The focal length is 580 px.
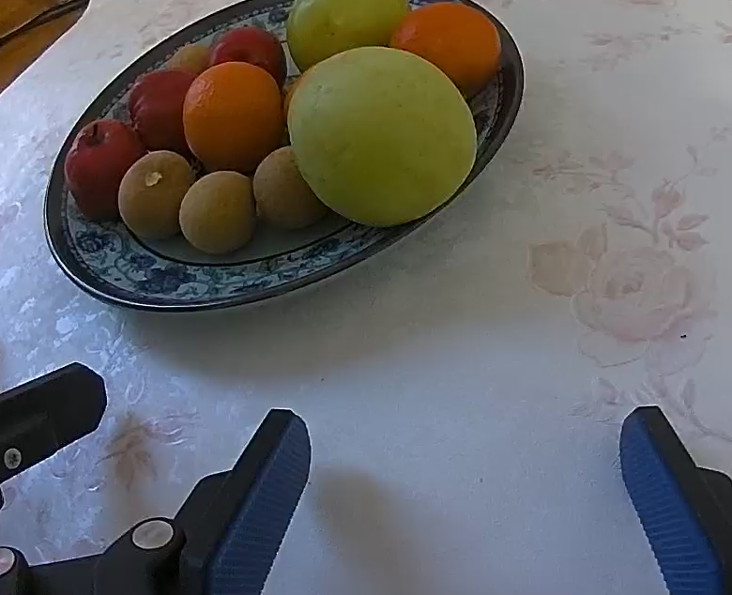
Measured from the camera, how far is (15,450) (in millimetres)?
113

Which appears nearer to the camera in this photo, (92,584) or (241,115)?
(92,584)

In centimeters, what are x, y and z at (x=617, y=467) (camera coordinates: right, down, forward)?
(5.4, 3.8, 11.5)

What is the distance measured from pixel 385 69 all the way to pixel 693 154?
10.5 centimetres

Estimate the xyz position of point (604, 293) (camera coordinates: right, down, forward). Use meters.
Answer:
(0.061, -0.001, 0.141)

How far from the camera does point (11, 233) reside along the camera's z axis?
21.6cm

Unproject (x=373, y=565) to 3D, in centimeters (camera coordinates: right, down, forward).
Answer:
(0.0, 5.7, 11.6)

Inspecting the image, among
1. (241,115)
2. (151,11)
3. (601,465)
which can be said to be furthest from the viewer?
(151,11)

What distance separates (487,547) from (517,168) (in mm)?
112

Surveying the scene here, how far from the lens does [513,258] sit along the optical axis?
6.04 inches

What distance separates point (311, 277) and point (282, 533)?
0.197 feet

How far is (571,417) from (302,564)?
0.227 feet

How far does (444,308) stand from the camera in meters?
0.149

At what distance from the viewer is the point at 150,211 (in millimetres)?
164

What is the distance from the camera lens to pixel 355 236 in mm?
158

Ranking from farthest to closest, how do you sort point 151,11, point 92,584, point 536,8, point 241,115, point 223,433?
point 151,11
point 536,8
point 241,115
point 223,433
point 92,584

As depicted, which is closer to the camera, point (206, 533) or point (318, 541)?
point (206, 533)

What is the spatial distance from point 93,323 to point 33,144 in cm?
14.3

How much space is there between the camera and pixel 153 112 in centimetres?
18.0

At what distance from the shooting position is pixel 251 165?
171mm

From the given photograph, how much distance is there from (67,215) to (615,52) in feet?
0.703

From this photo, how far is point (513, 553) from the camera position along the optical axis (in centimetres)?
11.1

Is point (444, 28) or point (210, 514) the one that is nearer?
point (210, 514)
